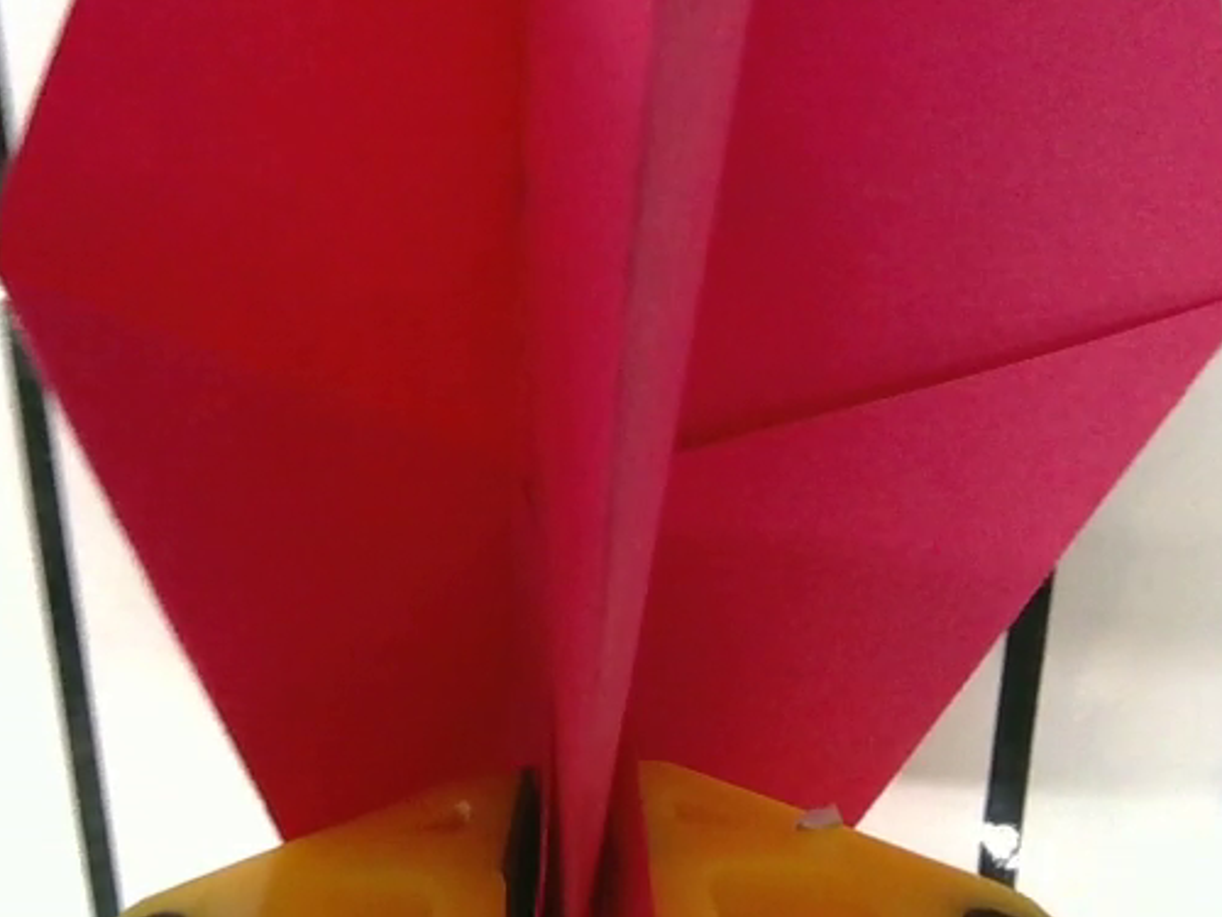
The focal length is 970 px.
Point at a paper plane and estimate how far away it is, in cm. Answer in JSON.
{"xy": [358, 375], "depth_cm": 7.4}
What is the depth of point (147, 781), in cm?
10.8
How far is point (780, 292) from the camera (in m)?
0.08
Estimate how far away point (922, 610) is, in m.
0.09
